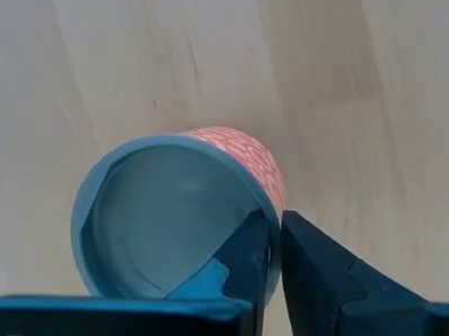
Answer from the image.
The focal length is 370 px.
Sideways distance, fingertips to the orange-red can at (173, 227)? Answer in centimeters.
left by 3.2
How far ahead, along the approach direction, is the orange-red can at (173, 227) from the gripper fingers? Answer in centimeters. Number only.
1.5
